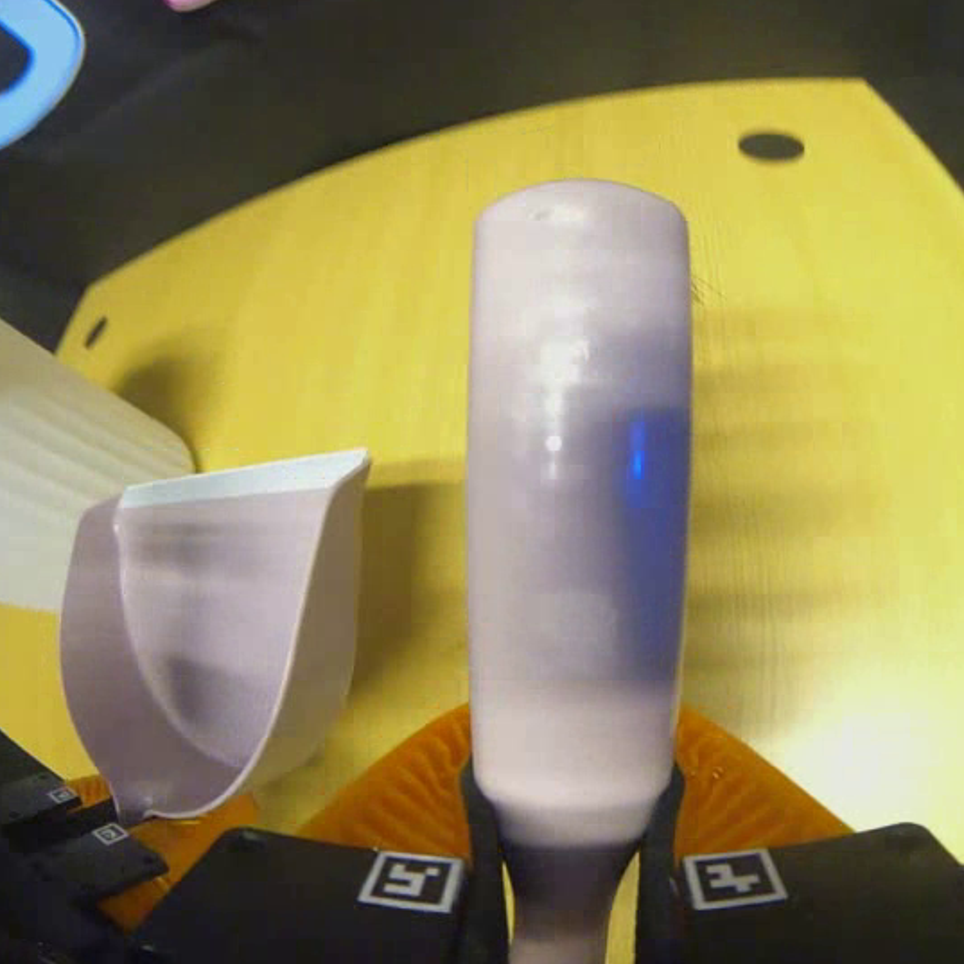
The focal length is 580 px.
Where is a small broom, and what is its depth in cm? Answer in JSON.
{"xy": [577, 537], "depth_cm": 8.7}
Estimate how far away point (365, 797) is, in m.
0.091
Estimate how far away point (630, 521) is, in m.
0.088
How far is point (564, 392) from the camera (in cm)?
8.6
